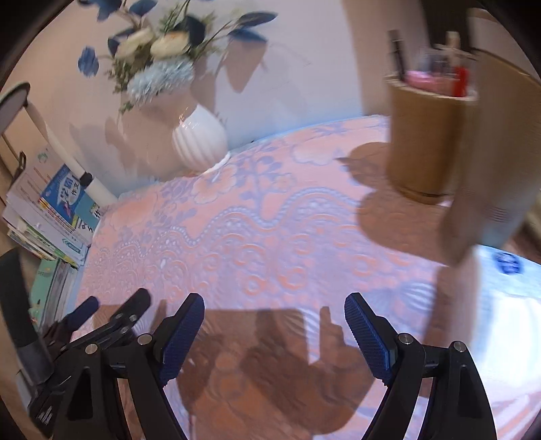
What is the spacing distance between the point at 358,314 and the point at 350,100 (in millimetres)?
373

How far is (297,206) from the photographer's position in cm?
22.5

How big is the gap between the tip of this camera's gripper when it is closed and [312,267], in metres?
0.062

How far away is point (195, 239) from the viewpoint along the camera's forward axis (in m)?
0.249

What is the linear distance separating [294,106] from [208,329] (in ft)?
1.211

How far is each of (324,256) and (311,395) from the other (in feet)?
0.388

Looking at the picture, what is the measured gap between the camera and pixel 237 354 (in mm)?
154

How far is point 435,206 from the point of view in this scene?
16.7 centimetres

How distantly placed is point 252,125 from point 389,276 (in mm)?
345

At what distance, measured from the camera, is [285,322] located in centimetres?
16.0

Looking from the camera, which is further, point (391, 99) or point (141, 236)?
point (141, 236)

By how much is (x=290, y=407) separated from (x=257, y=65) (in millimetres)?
435

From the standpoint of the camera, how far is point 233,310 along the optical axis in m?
0.180

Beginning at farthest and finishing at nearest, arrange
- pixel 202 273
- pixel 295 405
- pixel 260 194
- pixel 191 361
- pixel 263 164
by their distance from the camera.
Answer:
pixel 263 164, pixel 260 194, pixel 202 273, pixel 191 361, pixel 295 405

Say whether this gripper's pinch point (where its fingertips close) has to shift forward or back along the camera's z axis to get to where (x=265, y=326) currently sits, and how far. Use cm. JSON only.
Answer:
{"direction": "forward", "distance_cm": 3.4}

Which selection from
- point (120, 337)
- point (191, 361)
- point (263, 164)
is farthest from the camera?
point (263, 164)

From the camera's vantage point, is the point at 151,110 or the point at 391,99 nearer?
the point at 391,99

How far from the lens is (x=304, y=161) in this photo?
10.48 inches

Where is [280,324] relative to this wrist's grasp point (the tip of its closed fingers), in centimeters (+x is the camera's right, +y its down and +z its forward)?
(0.5, 3.2, 3.1)

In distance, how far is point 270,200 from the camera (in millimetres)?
243

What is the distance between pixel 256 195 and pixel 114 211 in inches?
13.81

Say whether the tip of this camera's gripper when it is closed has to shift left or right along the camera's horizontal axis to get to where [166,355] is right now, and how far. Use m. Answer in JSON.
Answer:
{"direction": "left", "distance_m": 0.042}

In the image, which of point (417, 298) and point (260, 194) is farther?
point (260, 194)

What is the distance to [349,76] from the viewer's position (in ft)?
0.857

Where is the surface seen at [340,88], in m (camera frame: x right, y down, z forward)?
(0.121, -0.269, 0.284)

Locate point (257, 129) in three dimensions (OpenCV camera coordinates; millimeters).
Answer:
(-30, -211, 359)

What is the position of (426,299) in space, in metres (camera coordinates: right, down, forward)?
(0.122, 0.047, 0.128)
